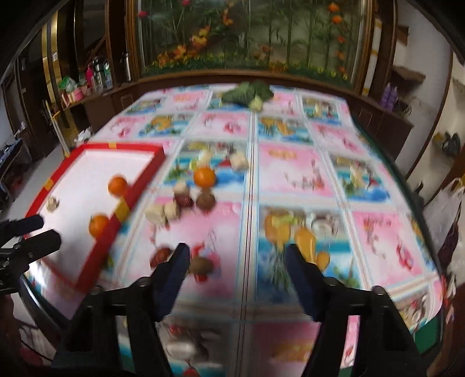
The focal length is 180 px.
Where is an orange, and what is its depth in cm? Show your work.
Pixel: (204, 176)
Endpoints: (193, 177), (216, 177)
Size in the image = 216 - 193 = 23 px
Actual size ≈ 3.1 cm
Depth = focal length × actual size / size in the image = 180 × 3.1 / 23 = 24.3 cm
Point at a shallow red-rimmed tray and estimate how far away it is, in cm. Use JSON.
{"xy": [83, 185], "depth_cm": 24.4}
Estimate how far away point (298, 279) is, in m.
0.083
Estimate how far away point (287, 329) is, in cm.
13.0
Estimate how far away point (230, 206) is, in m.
0.232
